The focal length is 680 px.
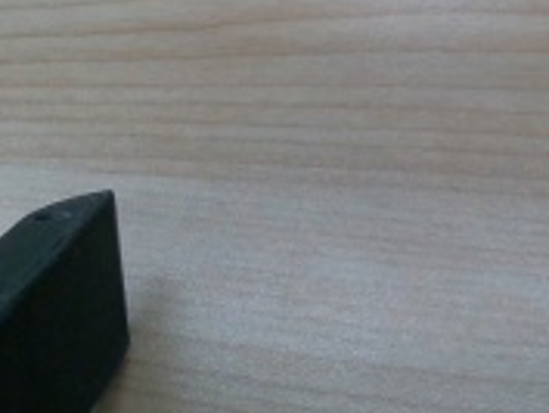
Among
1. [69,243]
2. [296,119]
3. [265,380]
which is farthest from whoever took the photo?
[296,119]

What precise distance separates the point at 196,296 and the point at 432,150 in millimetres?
47

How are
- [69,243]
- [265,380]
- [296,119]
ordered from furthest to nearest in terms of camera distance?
[296,119] → [265,380] → [69,243]

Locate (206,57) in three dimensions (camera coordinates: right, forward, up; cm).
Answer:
(-1.3, 12.8, 2.8)

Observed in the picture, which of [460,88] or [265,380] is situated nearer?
[265,380]

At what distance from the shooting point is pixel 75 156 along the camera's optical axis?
0.393ft

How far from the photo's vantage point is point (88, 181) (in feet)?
0.385

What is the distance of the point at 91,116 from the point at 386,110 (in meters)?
0.053

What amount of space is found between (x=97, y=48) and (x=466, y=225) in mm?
76

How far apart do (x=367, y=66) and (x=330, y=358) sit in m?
0.055

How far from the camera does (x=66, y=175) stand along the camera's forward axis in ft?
0.388

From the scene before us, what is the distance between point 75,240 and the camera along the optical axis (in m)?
0.078

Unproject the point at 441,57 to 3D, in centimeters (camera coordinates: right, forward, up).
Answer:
(3.2, 12.4, 2.8)

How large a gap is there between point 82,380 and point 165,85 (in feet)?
0.206

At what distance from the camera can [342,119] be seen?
4.69 inches

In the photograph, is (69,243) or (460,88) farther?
(460,88)

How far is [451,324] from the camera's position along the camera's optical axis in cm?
10.1

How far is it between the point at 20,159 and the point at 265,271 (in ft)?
0.158

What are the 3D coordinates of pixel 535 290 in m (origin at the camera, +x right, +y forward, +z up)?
(0.040, 0.102, -0.013)

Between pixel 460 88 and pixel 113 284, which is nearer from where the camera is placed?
pixel 113 284

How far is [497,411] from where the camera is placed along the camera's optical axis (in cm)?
9.4

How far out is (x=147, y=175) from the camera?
117 millimetres

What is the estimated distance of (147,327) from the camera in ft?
0.344
